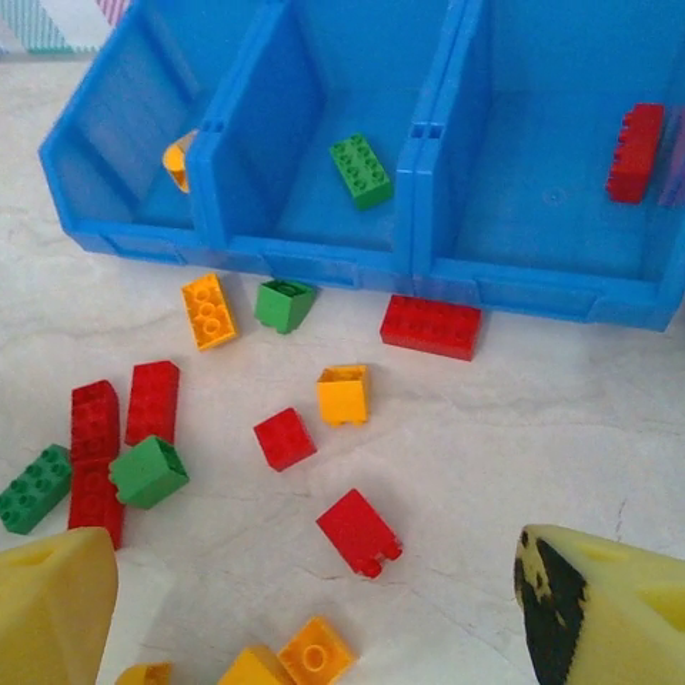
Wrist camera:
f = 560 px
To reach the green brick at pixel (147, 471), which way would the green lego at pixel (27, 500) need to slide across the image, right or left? right
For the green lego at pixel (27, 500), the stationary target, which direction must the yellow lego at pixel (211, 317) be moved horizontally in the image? left
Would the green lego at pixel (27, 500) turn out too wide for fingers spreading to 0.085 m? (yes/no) no
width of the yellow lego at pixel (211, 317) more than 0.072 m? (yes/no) no
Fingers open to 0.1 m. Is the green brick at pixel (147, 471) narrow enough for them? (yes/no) yes
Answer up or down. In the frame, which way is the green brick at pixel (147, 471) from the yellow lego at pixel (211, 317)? down
